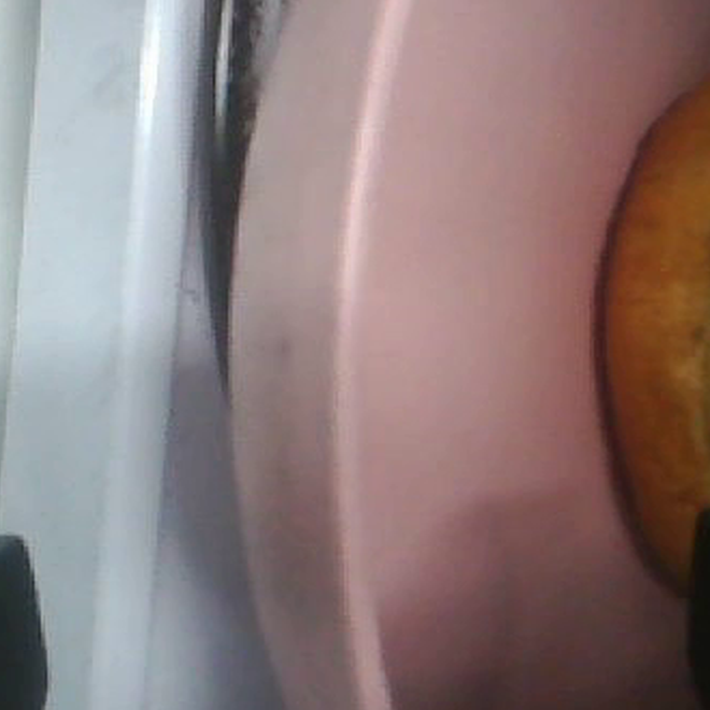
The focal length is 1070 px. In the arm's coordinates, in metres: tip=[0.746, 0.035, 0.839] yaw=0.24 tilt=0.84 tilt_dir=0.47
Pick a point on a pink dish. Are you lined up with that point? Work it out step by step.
Pink dish: pixel (506, 3)
Where the gripper would land if it went straight down: (189, 531)
Error right in the picture ≈ 0.053 m
Error up in the picture ≈ 0.069 m
Picture right, in the arm's axes = (cos(yaw), sin(yaw)) = (cos(0.24), sin(0.24)) = (0.971, 0.238)
Picture up, in the arm's axes = (-sin(yaw), cos(yaw)) = (-0.238, 0.971)
Move = error right × picture right + error up × picture up = 0.053 × (0.971, 0.238) + 0.069 × (-0.238, 0.971) = (0.035, 0.080) m
New position = tip + move = (0.746, 0.035) + (0.035, 0.080) = (0.781, 0.115) m
Length of the move = √(0.035² + 0.080²) = 0.087 m
Lined up (within 0.02 m)? 0.087 ≥ 0.02, so no
